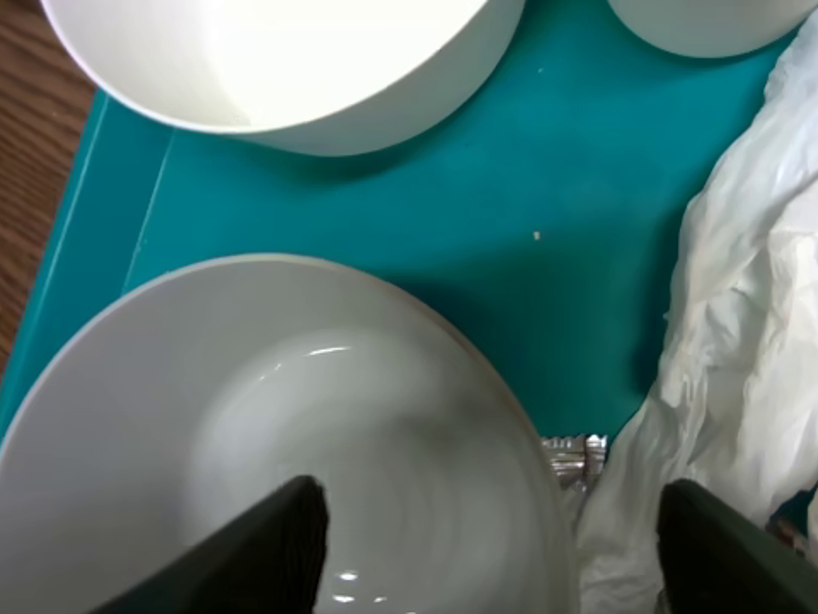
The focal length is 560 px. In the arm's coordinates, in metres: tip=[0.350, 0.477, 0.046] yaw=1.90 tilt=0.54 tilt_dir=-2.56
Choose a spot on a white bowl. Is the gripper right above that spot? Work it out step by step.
White bowl: at (322, 77)
Where the gripper would land: (517, 458)
Gap right in the picture ≈ -0.055 m
Gap up in the picture ≈ 0.104 m
Picture right, in the arm's axes = (cos(yaw), sin(yaw)) = (cos(1.90), sin(1.90)) = (-0.323, 0.946)
Picture up, in the arm's axes = (-sin(yaw), cos(yaw)) = (-0.946, -0.323)
Move = gap right × picture right + gap up × picture up = -0.055 × (-0.323, 0.946) + 0.104 × (-0.946, -0.323) = (-0.081, -0.086) m
Goal = tip + move = (0.350, 0.477) + (-0.081, -0.086) = (0.269, 0.391) m
Length of the move = √((-0.081)² + (-0.086)²) = 0.118 m
Lined up (within 0.02 m)? 0.118 ≥ 0.02, so no
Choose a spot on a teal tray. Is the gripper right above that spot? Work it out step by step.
Teal tray: at (570, 159)
Where the gripper would land: (517, 458)
Gap right in the picture ≈ 0.014 m
Gap up in the picture ≈ 0.078 m
Picture right, in the arm's axes = (cos(yaw), sin(yaw)) = (cos(1.90), sin(1.90)) = (-0.323, 0.946)
Picture up, in the arm's axes = (-sin(yaw), cos(yaw)) = (-0.946, -0.323)
Move = gap right × picture right + gap up × picture up = 0.014 × (-0.323, 0.946) + 0.078 × (-0.946, -0.323) = (-0.078, -0.012) m
Goal = tip + move = (0.350, 0.477) + (-0.078, -0.012) = (0.272, 0.465) m
Length of the move = √((-0.078)² + (-0.012)²) = 0.079 m
Lined up (within 0.02 m)? 0.079 ≥ 0.02, so no
